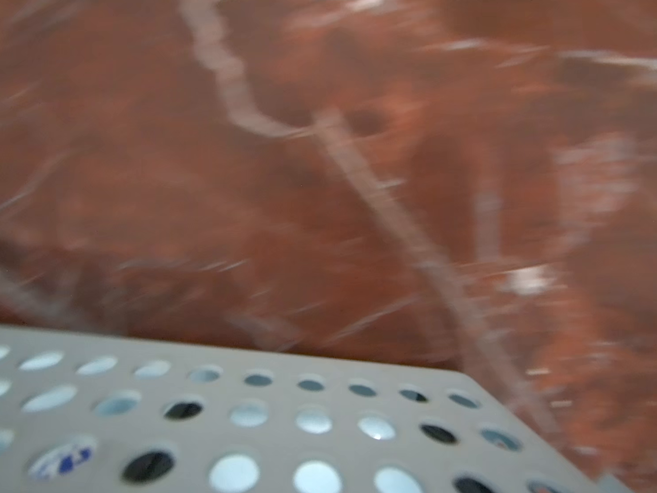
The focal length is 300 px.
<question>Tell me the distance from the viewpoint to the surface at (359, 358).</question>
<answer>Approx. 10.9 centimeters.</answer>
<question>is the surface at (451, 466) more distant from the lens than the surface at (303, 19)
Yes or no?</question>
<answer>No.</answer>
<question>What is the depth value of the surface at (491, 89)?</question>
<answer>Approx. 10.3 centimeters.</answer>
